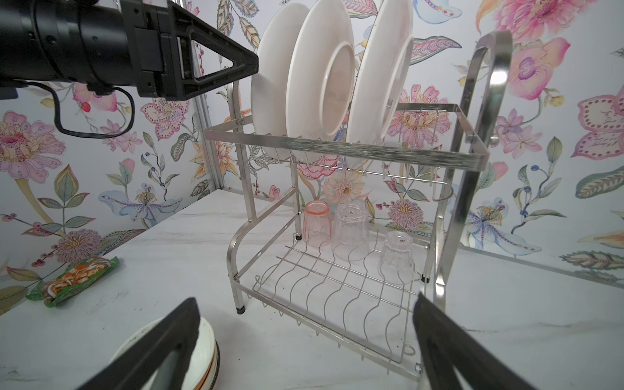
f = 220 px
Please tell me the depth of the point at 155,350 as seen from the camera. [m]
In this image, the depth of the point at 155,350 is roughly 0.069 m.
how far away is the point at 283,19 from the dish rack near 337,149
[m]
distance from the dish rack near 337,149 to the point at 283,19 is roughly 0.176 m
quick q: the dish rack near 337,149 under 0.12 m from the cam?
No
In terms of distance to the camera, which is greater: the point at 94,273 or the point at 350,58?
Out of the point at 94,273 and the point at 350,58, the one further from the camera is the point at 94,273.
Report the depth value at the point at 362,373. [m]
Seen from the camera, the point at 362,373 lies at a depth of 0.327 m.
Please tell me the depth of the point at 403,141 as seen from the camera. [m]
The point at 403,141 has a depth from the camera of 0.575 m.
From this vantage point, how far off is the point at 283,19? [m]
From the look of it, the point at 283,19 is 0.266 m from the camera.
